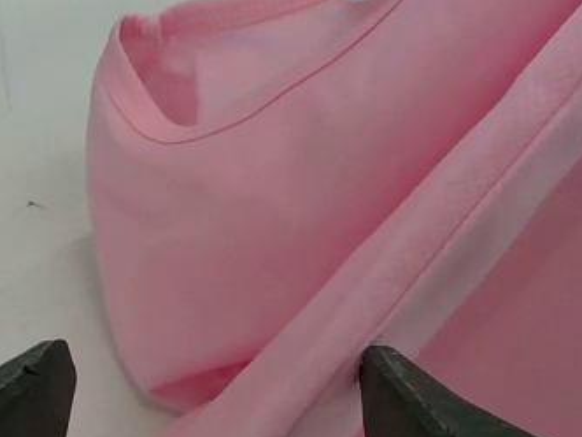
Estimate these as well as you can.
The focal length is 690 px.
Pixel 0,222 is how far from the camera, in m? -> 0.374 meters
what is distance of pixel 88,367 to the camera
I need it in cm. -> 33.4 centimeters
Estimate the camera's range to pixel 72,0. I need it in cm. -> 49.0 centimeters
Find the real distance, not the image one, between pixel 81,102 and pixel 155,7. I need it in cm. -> 10.6 centimeters
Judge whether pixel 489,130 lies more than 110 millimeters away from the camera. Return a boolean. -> true
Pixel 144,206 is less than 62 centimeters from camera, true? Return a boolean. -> true
